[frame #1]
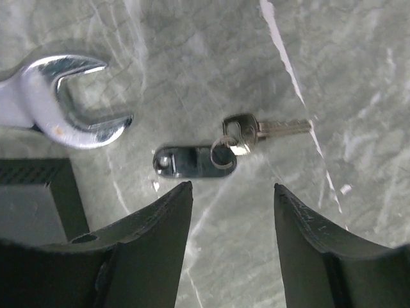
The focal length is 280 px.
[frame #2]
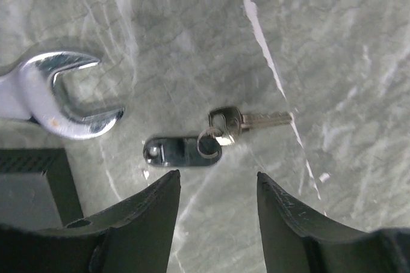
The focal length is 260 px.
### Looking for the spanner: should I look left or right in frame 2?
left

